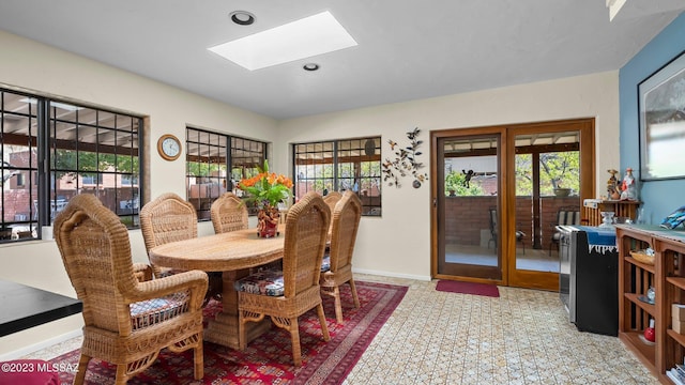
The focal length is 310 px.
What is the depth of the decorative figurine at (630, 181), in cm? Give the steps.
Endpoints: (630, 167), (629, 200)
Real size ≈ 28.8 cm
Size in the image = √((630 - 629)² + (200 - 167)²) = 33 px
Depth = focal length × real size / size in the image = 310 × 28.8 / 33 = 270.5 cm
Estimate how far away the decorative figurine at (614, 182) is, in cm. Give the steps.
Endpoints: (612, 168), (614, 199)
Real size ≈ 29.1 cm
Size in the image = √((614 - 612)² + (199 - 168)²) = 31 px
Depth = focal length × real size / size in the image = 310 × 29.1 / 31 = 291.0 cm
